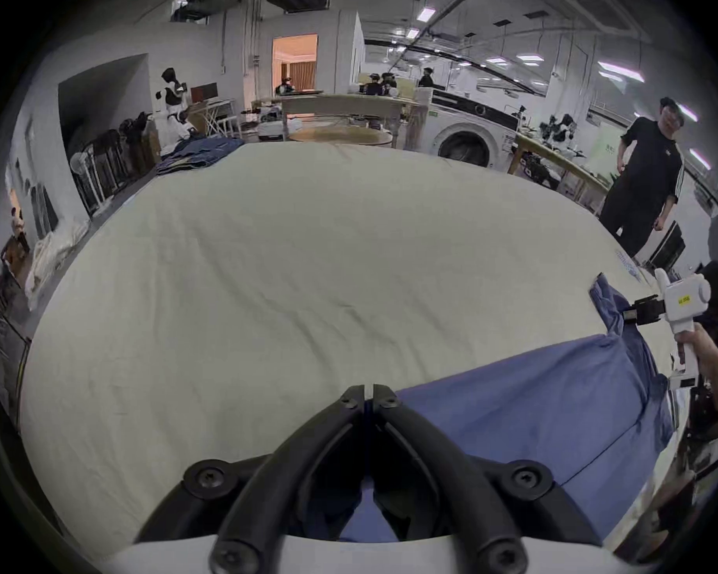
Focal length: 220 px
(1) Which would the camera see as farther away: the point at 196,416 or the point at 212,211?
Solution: point at 212,211
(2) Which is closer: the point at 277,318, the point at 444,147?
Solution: point at 277,318
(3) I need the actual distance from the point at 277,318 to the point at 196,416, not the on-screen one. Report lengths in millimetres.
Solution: 121
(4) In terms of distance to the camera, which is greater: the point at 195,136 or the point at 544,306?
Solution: point at 195,136
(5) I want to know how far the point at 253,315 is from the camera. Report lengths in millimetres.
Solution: 205
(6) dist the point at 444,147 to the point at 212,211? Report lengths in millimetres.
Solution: 1294
